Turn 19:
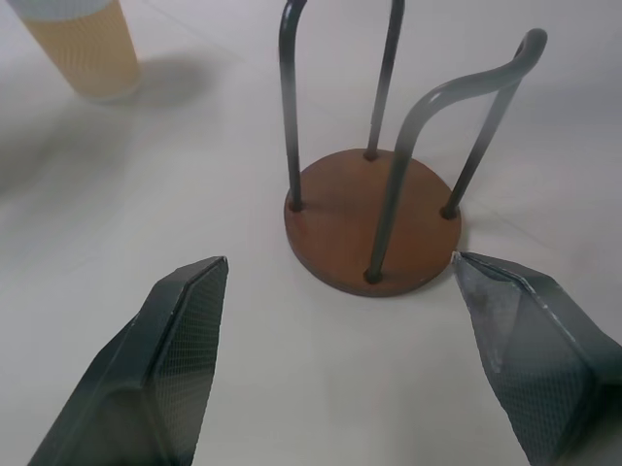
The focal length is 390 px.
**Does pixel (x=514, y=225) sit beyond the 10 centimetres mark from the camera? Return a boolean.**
True

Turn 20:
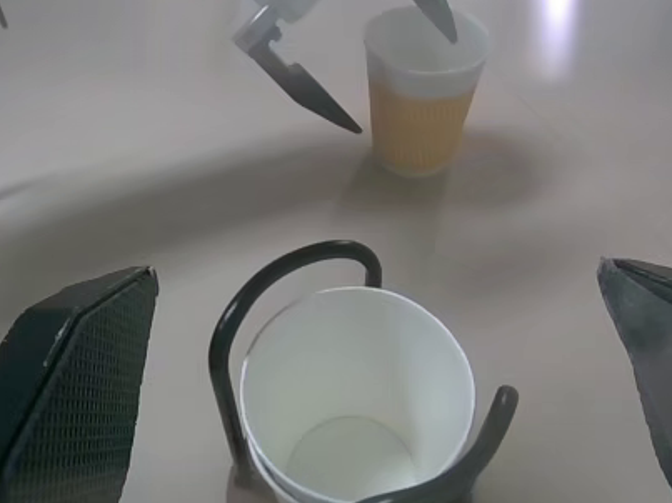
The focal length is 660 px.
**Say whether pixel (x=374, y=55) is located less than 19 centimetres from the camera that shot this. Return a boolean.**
False

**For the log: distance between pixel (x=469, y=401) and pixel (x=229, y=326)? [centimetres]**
Around 9.5 centimetres

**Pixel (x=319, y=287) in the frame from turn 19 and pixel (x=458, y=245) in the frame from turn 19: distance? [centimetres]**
Around 8.3 centimetres

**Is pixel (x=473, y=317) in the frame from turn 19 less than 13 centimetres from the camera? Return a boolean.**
True

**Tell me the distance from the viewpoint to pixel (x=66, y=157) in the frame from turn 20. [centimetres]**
Around 42.6 centimetres

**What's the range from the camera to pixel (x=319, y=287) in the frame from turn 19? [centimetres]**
Around 21.0 centimetres

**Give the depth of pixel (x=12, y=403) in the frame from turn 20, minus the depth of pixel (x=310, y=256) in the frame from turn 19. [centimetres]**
-14.4 centimetres

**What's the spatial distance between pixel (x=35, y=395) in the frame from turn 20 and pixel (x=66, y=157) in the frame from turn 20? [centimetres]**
Around 39.8 centimetres

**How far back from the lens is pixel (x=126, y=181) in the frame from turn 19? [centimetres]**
Around 26.0 centimetres

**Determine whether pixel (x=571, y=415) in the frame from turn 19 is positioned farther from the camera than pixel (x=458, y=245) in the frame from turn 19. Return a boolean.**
False

